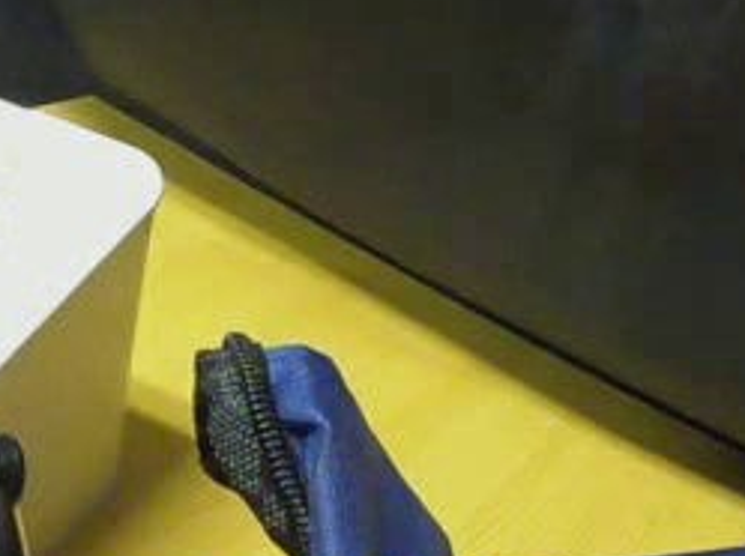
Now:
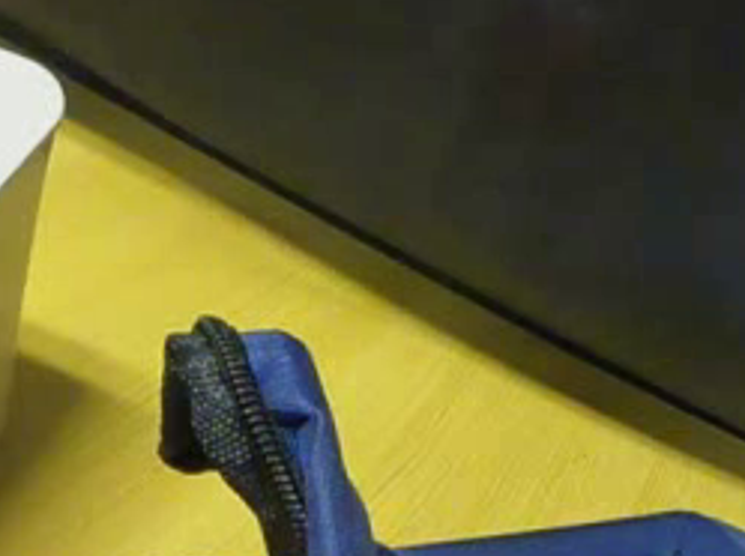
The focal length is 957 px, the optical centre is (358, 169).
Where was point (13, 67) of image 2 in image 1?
[118, 152]
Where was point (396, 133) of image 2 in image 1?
[498, 206]
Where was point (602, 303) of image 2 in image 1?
[701, 367]
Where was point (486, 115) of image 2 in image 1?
[580, 187]
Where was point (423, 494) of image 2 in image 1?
[518, 537]
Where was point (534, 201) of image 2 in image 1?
[630, 269]
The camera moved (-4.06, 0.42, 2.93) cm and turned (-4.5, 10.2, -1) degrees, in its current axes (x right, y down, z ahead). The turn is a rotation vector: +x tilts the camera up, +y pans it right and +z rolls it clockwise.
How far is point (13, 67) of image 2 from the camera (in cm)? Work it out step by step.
Same point in image 1: (118, 152)
Lens distortion: too large to triangulate
Estimated depth ≈ 37.0 cm
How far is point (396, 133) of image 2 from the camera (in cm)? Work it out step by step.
Same point in image 1: (498, 206)
Lens distortion: small
Without the rotation = (498, 206) rotated by (4.5, -10.2, 1) degrees = (327, 132)
Shift in x = 327 - 396 = -69 px
Pixels from centre = 327 - 358 = -31 px
Depth = (focal length × move right - pixels from centre × move ahead) / shift = (957 × (-4.06) - (-31) × 2.93) / (-69) = (-3885.42 - (-90.83)) / (-69) = -3794.59 / (-69) = 55.0 cm
